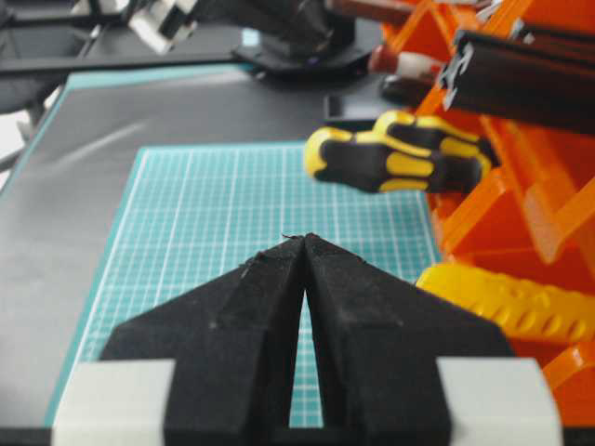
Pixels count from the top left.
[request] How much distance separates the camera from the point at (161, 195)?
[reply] 0.570 metres, roughly.
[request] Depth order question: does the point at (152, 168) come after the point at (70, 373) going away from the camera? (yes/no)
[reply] Yes.
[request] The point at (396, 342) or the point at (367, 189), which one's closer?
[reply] The point at (396, 342), I think.
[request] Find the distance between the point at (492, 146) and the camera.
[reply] Roughly 0.328 metres.
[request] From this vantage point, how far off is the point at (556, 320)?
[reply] The camera is 0.244 metres from the point at (556, 320).
